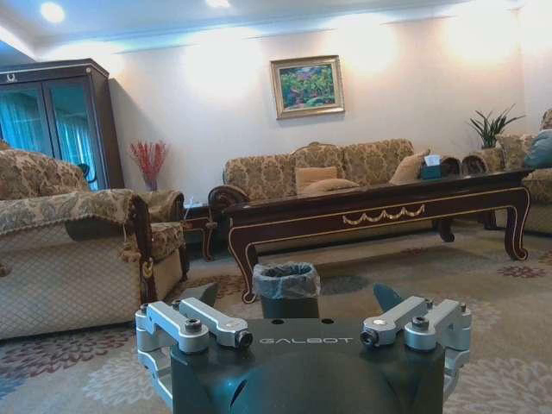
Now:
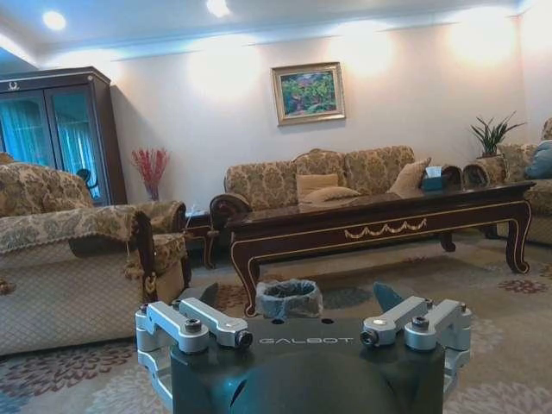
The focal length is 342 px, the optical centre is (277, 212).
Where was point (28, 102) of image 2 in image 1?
[26, 95]
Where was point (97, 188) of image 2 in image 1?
[95, 182]
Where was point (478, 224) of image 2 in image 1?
[477, 211]
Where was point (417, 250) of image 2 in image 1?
[416, 241]
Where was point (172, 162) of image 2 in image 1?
[171, 155]
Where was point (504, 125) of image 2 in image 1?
[503, 118]
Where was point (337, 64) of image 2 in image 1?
[336, 57]
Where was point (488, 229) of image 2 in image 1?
[487, 221]
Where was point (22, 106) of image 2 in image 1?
[21, 99]
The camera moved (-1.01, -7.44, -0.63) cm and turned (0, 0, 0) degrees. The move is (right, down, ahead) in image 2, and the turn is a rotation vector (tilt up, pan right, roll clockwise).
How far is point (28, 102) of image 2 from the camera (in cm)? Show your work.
In image 1: (26, 95)
Lens distortion: small
With the camera's turn undone = (26, 95) rotated by (0, 0, 0) degrees = (26, 95)
Parallax in y = 95 - 102 = -7 px, too small to triangulate
Estimated depth ~ 335.7 cm
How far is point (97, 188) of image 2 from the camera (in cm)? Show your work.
In image 1: (95, 182)
Lens distortion: small
With the camera's turn undone = (95, 182) rotated by (0, 0, 0) degrees = (95, 182)
Parallax in y = 182 - 188 = -6 px, too small to triangulate
Estimated depth ~ 346.8 cm
